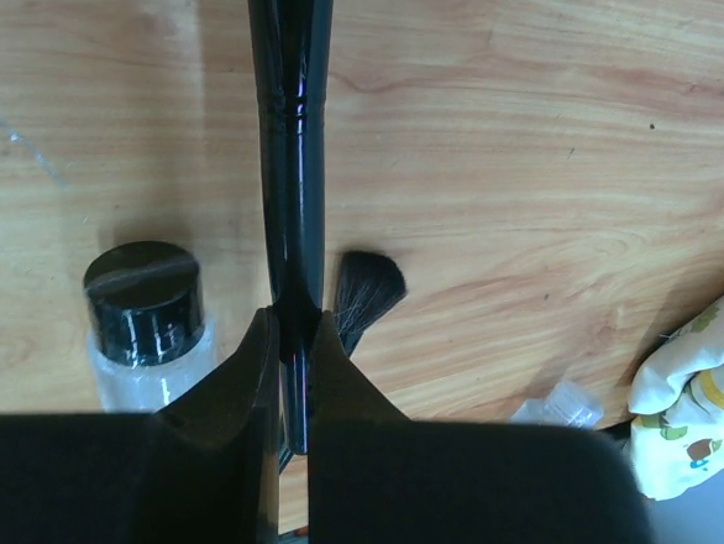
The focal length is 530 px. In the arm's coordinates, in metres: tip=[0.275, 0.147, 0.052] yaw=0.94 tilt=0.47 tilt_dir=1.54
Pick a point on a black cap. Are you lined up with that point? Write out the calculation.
Black cap: pixel (141, 277)
Where the gripper would land: (262, 260)
Error right in the image ≈ -0.038 m
Error up in the image ≈ 0.018 m (as if seen from straight overhead; perspective puts the point's pixel below the landing spot)
Image right, in the arm's axes = (cos(yaw), sin(yaw)) = (cos(0.94), sin(0.94)) = (0.590, 0.808)
Image up, in the arm's axes = (-sin(yaw), cos(yaw)) = (-0.808, 0.590)
Move = error right * image right + error up * image up = -0.038 * (0.590, 0.808) + 0.018 * (-0.808, 0.590) = (-0.037, -0.020) m
Goal = tip + move = (0.275, 0.147) + (-0.037, -0.020) = (0.238, 0.127) m
Length of the move = sqrt((-0.037)^2 + (-0.020)^2) = 0.042 m
Lined up (within 0.02 m)? 0.042 >= 0.02, so no
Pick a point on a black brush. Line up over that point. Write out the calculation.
Black brush: pixel (370, 286)
Where the gripper would land: (262, 260)
Error right in the image ≈ 0.036 m
Error up in the image ≈ -0.015 m
Image right, in the arm's axes = (cos(yaw), sin(yaw)) = (cos(0.94), sin(0.94)) = (0.590, 0.808)
Image up, in the arm's axes = (-sin(yaw), cos(yaw)) = (-0.808, 0.590)
Move = error right * image right + error up * image up = 0.036 * (0.590, 0.808) + (-0.015) * (-0.808, 0.590) = (0.033, 0.020) m
Goal = tip + move = (0.275, 0.147) + (0.033, 0.020) = (0.308, 0.167) m
Length of the move = sqrt(0.033^2 + 0.020^2) = 0.039 m
Lined up before the move (within 0.02 m)? 0.039 >= 0.02, so no
